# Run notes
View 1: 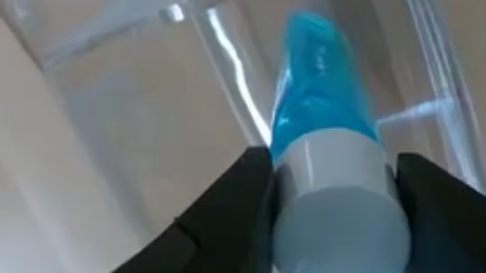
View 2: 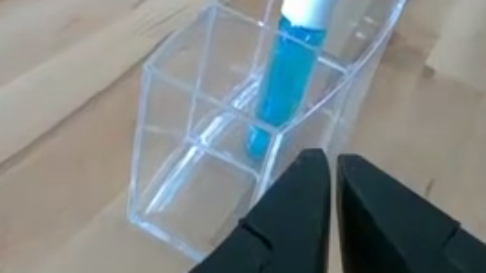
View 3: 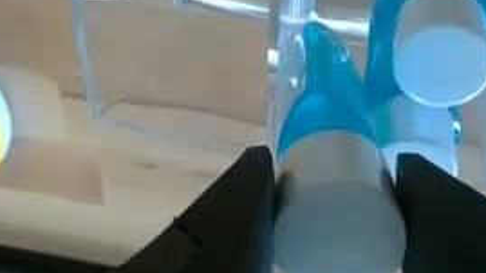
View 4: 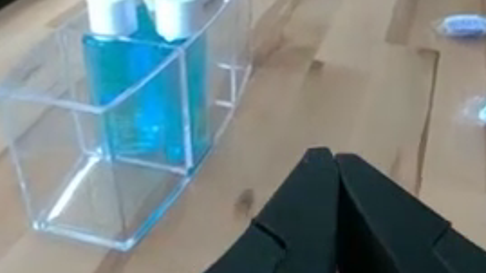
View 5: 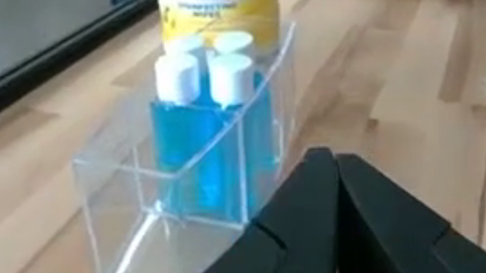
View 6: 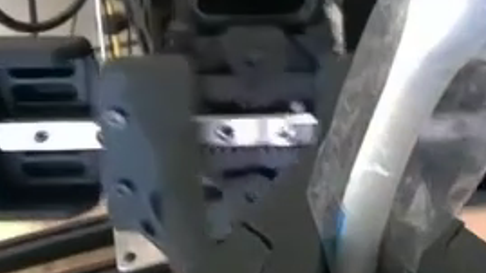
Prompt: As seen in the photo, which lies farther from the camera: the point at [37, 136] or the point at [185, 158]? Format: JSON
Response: {"estimate": "point at [37, 136]"}

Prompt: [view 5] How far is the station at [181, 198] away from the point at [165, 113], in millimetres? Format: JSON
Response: {"estimate_mm": 48}

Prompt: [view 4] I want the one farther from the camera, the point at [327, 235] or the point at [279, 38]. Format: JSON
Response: {"estimate": "point at [279, 38]"}

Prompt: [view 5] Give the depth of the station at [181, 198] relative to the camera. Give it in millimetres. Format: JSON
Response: {"estimate_mm": 324}

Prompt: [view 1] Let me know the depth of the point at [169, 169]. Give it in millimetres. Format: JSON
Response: {"estimate_mm": 205}

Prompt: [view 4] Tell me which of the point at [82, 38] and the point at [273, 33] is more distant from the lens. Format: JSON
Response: {"estimate": "point at [273, 33]"}

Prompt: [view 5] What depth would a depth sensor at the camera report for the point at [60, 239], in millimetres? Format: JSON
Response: {"estimate_mm": 341}

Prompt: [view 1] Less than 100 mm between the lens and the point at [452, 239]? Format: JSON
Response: {"estimate": true}

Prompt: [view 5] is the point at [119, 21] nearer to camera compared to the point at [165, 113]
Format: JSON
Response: {"estimate": false}

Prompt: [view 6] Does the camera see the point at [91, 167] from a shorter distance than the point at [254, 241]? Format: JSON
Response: {"estimate": false}

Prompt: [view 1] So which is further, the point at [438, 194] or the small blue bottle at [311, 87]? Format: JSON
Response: {"estimate": "small blue bottle at [311, 87]"}

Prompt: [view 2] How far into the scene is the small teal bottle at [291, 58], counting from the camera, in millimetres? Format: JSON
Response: {"estimate_mm": 248}

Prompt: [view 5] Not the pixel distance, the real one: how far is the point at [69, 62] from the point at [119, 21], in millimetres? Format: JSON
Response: {"estimate_mm": 85}

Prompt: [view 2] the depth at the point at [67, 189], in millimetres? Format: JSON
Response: {"estimate_mm": 255}

